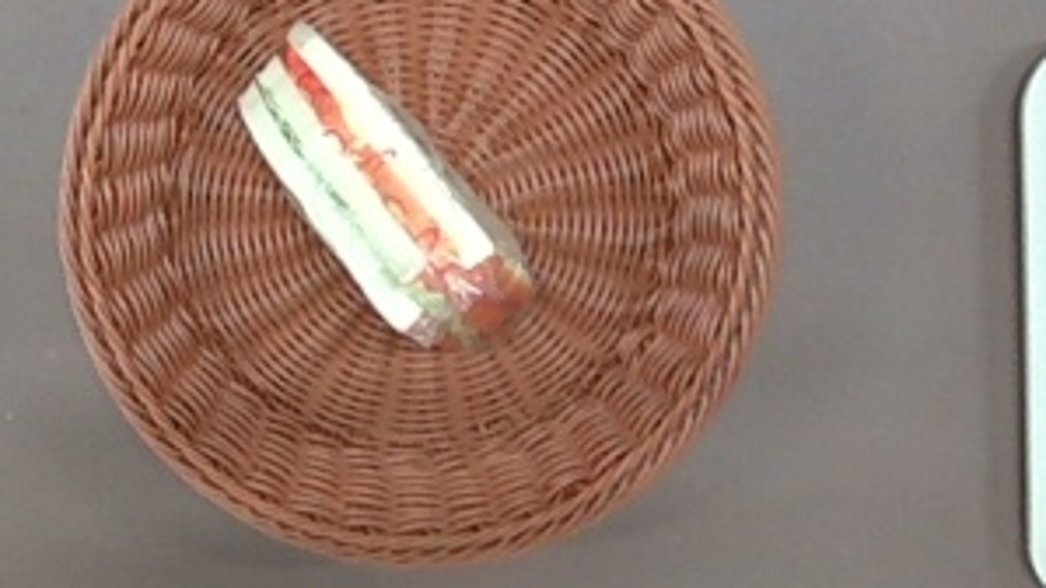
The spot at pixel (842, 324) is 0.000 meters above the tabletop.
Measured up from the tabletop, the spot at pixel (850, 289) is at 0.000 meters.
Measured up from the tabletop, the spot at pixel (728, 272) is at 0.049 meters.
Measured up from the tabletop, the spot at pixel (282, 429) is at 0.019 meters.
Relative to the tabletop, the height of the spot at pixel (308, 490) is 0.037 meters.
